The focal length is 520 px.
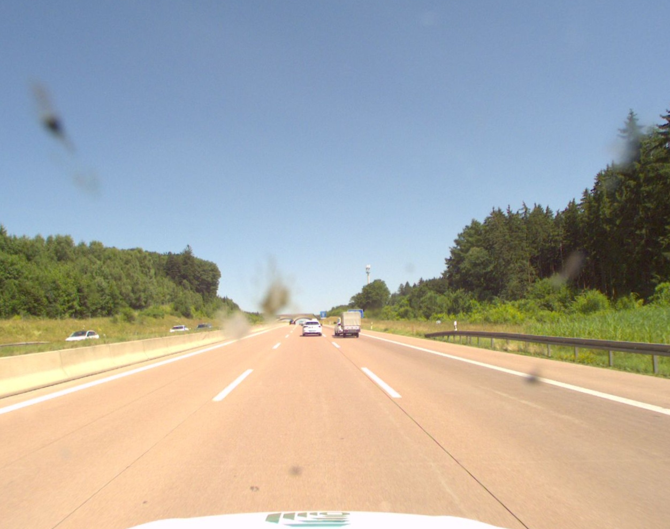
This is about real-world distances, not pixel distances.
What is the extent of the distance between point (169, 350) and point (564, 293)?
6656cm

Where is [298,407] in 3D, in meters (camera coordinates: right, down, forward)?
(-0.65, 2.42, 8.59)

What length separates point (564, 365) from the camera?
15.7 m

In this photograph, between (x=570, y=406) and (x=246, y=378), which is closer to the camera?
(x=570, y=406)

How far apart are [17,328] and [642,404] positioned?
57.5 metres

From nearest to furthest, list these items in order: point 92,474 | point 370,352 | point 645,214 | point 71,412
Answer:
point 92,474, point 71,412, point 370,352, point 645,214

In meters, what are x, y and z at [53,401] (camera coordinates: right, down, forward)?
(-5.47, 2.61, 9.47)

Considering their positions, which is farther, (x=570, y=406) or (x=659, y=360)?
(x=659, y=360)

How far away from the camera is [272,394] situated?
1010 centimetres

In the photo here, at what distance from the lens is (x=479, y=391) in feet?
34.0

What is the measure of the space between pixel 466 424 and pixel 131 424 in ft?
15.8

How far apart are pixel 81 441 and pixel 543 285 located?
270ft

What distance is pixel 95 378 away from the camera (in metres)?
13.1

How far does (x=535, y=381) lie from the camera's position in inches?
471

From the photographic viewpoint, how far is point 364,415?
7814 mm

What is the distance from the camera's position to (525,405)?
8.69 metres

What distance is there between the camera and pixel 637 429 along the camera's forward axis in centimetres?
682

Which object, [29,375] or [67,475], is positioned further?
[29,375]

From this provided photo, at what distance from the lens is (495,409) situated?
833 cm

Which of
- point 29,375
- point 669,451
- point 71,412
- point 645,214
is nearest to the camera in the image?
point 669,451

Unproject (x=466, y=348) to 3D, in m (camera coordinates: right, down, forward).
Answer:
(6.03, 3.96, 24.43)

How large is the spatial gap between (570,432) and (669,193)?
74353 mm

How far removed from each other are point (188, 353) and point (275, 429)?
17.6 m
